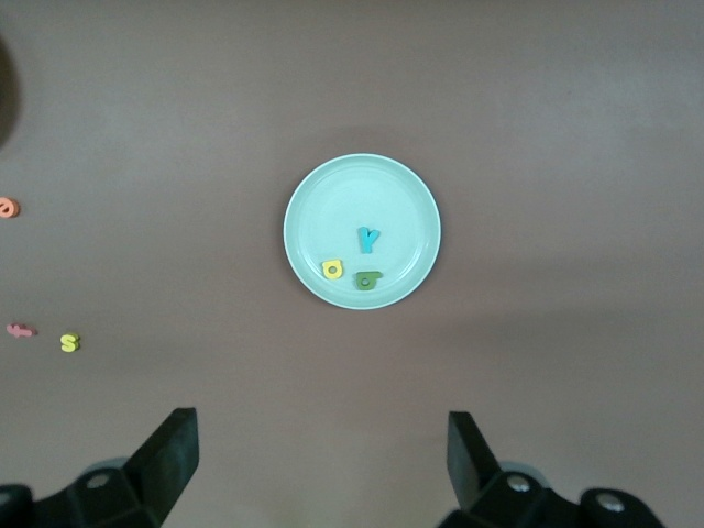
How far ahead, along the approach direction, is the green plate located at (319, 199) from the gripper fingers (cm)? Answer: 39.3 cm
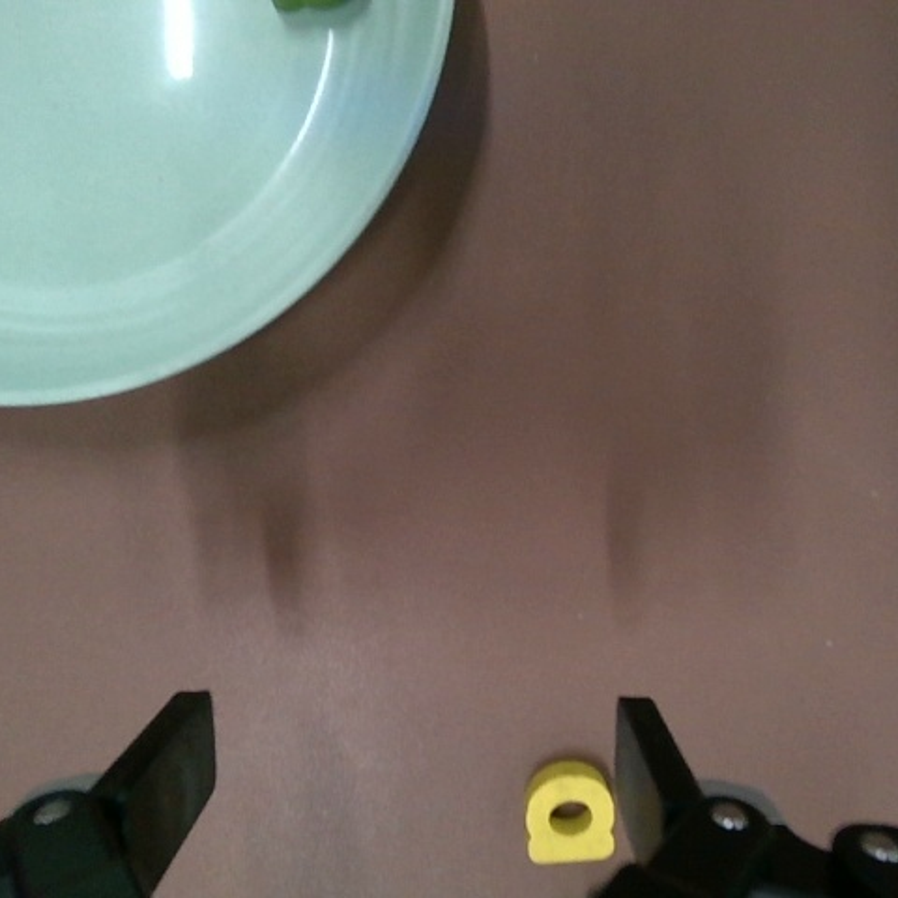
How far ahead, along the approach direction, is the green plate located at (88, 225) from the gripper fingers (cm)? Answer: 2.6 cm
